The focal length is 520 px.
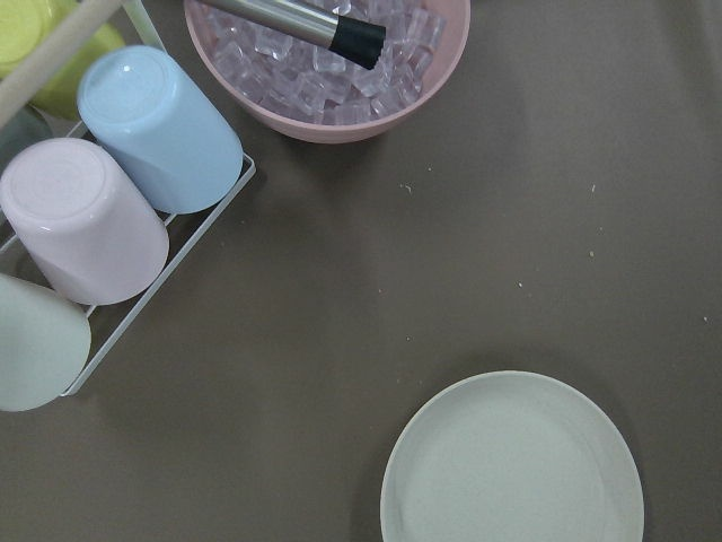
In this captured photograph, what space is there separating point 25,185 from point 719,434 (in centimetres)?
52.6

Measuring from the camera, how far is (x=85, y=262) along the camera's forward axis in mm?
275

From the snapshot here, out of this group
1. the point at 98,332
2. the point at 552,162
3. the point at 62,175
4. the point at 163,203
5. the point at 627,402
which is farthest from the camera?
the point at 552,162

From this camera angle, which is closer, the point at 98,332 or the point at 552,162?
the point at 98,332

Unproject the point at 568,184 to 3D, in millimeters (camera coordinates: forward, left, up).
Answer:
(458, -180, 78)

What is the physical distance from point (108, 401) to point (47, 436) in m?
0.05

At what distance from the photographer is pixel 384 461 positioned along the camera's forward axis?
404 mm

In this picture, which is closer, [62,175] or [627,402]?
[62,175]

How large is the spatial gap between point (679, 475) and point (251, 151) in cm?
44.0

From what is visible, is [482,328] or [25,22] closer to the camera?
[25,22]

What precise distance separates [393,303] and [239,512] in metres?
0.20

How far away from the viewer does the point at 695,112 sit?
1.585 ft

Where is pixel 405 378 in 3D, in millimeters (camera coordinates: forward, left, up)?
(416, -35, -83)

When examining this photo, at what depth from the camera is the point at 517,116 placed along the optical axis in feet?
1.52

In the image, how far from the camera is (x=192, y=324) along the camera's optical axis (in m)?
0.41

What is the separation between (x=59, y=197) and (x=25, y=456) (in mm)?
232

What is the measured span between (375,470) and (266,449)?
0.08 m

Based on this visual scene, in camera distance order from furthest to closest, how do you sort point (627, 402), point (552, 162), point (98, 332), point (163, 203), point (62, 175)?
point (552, 162) > point (627, 402) > point (98, 332) > point (163, 203) > point (62, 175)

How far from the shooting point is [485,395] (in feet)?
1.35

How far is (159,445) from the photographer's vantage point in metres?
0.39

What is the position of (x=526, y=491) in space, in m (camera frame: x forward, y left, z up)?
(0.407, -0.128, -0.169)

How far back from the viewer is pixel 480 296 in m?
0.43

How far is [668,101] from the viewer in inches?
18.98
